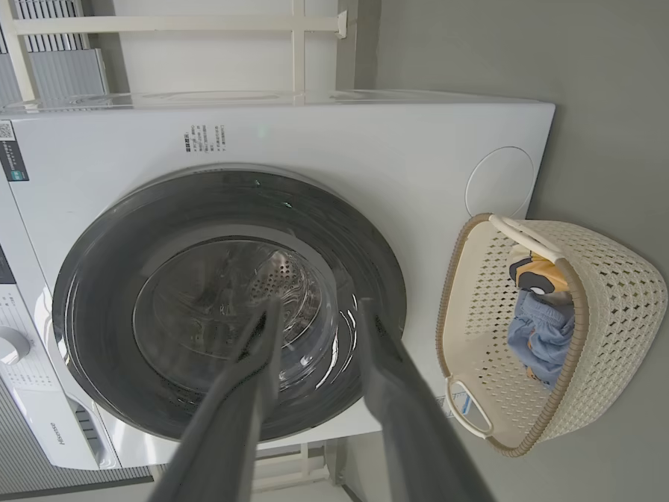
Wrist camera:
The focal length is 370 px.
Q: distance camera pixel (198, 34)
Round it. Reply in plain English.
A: Looking through the camera, pixel (198, 34) is about 104 centimetres away.
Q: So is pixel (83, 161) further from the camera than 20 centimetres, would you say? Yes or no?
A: Yes
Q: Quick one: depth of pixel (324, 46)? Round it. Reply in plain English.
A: Along the camera's viewing axis, pixel (324, 46) is 116 centimetres out.
